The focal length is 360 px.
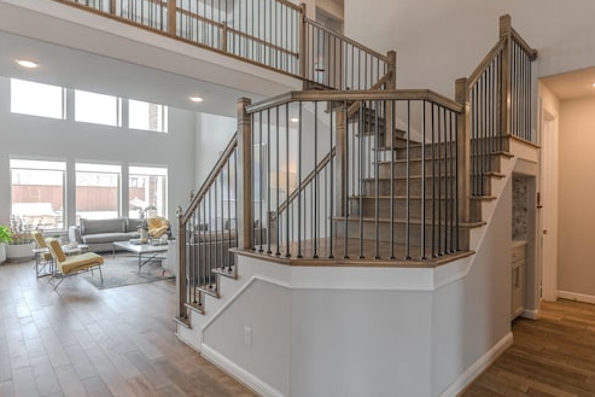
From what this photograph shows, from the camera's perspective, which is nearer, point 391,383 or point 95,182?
point 391,383

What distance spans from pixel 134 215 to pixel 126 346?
7.23 m

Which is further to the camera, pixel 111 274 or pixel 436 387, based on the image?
pixel 111 274

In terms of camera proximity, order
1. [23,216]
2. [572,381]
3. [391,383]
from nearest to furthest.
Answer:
[391,383]
[572,381]
[23,216]

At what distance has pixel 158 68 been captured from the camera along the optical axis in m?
3.82

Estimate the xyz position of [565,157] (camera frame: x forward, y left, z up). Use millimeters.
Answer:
(4483, -3330, 508)

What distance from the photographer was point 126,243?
6802mm

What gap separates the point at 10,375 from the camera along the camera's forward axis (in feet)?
8.33

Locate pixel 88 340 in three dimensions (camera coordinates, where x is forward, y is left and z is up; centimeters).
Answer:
(317, 190, -129)

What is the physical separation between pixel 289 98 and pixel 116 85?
10.6ft

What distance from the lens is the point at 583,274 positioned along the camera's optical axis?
14.3ft

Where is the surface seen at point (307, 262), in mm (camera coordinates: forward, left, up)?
(2052, -54, -372)

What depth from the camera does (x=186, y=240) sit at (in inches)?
140

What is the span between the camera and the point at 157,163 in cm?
992

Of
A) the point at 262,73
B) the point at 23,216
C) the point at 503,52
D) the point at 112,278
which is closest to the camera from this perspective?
the point at 503,52

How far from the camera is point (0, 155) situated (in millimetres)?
7487

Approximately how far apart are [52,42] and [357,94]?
2883 millimetres

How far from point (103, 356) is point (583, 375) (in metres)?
3.69

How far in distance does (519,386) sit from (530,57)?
3.10 metres

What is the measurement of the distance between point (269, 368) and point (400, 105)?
12.9 feet

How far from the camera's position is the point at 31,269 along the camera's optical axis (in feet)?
20.7

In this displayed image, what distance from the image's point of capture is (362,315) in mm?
2073

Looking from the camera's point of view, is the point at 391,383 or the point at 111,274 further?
the point at 111,274
